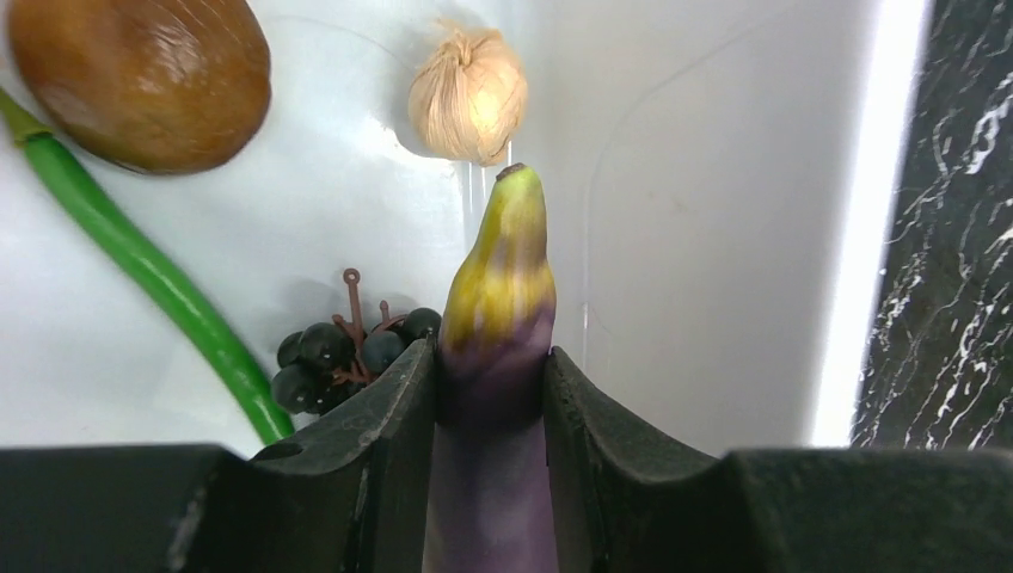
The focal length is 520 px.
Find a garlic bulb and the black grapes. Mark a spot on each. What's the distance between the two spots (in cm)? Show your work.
Garlic bulb: at (468, 94), depth ≈ 18.6 cm
Black grapes: at (347, 352), depth ≈ 20.4 cm
Gap in the image plane ≈ 10.7 cm
Depth gap = 20.4 - 18.6 = 1.8 cm
Straight-line distance = √(gap in the image plane² + depth gap²) = √(10.7² + 1.8²) = 10.9 cm
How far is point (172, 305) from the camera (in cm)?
19.0
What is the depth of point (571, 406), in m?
0.098
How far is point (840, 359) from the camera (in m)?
0.125
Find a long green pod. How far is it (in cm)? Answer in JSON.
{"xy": [142, 275], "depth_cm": 18.5}
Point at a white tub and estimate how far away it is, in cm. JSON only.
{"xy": [716, 238], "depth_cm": 15.2}
